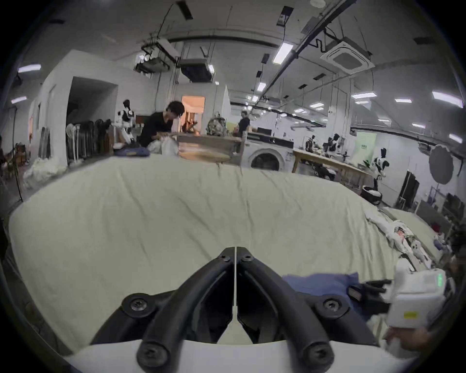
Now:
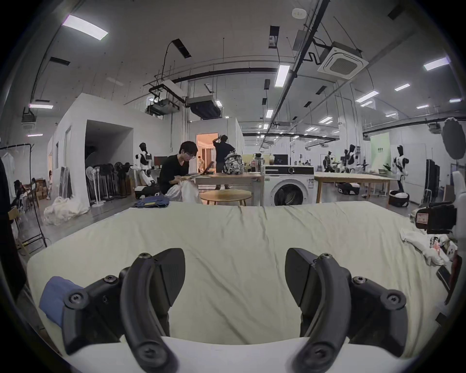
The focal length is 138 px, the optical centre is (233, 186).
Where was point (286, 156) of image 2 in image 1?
[270, 131]
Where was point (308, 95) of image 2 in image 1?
[304, 78]
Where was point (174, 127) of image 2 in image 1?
[161, 86]
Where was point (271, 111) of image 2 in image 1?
[263, 84]
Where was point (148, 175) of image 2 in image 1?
[128, 132]
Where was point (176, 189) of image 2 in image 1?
[157, 144]
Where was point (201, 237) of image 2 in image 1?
[180, 182]
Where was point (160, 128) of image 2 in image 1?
[146, 87]
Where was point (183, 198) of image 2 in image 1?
[163, 153]
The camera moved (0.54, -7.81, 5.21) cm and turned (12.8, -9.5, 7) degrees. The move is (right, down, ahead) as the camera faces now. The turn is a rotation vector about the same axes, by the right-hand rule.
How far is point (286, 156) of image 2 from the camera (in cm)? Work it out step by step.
In image 1: (270, 131)
Lens distortion: too large to triangulate
Depth ≈ 759.7 cm
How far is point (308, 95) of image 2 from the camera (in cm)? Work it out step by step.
In image 1: (304, 78)
Lens distortion: too large to triangulate
Depth ≈ 636.8 cm
